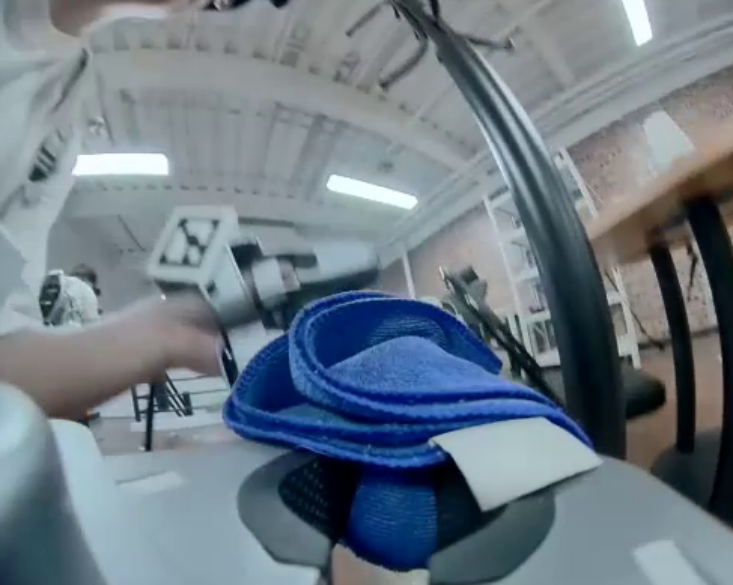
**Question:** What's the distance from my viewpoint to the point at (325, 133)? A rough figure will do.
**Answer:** Around 225 cm.

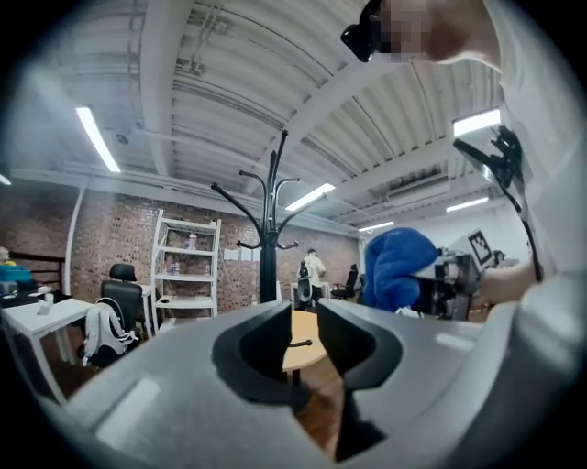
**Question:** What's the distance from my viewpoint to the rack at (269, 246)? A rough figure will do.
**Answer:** Around 42 cm.

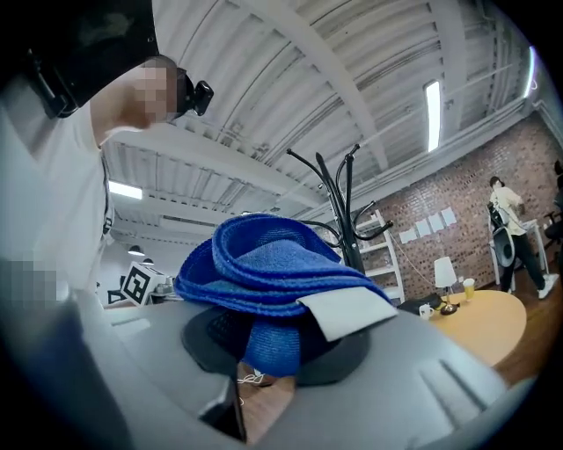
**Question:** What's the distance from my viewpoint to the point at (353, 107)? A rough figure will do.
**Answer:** Around 109 cm.

